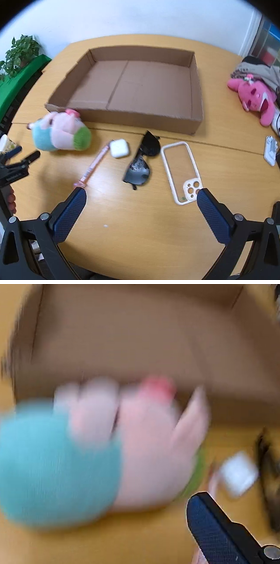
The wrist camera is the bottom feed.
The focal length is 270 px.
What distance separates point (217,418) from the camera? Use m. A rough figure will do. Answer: I'd say 0.34 m.
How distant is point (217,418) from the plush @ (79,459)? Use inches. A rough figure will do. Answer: About 8 in.
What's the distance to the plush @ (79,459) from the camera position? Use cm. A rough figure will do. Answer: Estimated at 18 cm.
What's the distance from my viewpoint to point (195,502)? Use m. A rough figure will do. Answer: Roughly 0.11 m from the viewpoint.
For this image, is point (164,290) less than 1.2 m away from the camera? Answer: Yes.
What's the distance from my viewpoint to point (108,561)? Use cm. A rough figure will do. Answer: Roughly 22 cm from the viewpoint.
